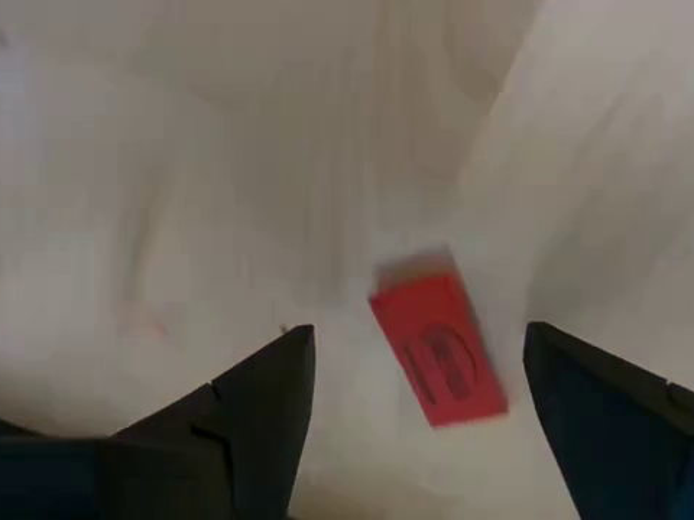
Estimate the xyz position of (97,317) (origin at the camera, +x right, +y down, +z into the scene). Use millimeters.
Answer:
(-69, 16, 132)

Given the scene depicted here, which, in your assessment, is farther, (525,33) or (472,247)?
(472,247)

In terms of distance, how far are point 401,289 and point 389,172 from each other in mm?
29

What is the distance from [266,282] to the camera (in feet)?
0.39

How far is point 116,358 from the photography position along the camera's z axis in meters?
0.14

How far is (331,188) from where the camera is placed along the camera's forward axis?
0.338 feet

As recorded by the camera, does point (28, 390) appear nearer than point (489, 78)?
No

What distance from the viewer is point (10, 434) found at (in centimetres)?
16.0

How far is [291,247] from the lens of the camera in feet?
0.37

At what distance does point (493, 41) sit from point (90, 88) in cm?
8.3

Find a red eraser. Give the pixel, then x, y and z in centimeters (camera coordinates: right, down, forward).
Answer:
[437, 354], at (2.3, 2.4, 11.9)

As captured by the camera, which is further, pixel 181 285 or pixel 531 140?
pixel 181 285

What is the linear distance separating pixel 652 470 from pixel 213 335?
0.10 metres

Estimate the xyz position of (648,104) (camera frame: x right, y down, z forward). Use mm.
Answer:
(57, -29, 84)

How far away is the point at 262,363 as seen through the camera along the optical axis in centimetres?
8.3

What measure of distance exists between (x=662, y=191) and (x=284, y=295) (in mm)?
88

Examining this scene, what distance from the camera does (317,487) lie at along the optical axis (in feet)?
0.51

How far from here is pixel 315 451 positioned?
5.74 inches
